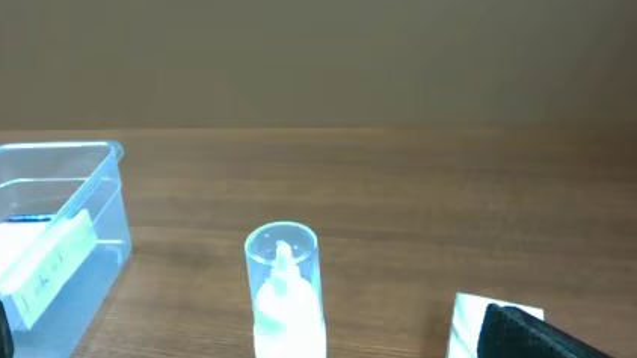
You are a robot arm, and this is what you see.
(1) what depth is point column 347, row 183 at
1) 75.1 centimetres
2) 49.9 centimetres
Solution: 2) 49.9 centimetres
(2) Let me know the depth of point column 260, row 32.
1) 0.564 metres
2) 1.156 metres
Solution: 1) 0.564 metres
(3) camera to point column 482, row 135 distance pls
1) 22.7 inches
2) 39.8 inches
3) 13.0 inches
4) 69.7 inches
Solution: 1) 22.7 inches
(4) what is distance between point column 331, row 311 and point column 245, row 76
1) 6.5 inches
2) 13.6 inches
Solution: 2) 13.6 inches
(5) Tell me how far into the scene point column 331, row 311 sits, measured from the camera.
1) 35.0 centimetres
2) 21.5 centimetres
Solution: 1) 35.0 centimetres
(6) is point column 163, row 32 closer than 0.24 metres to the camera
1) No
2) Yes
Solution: 1) No
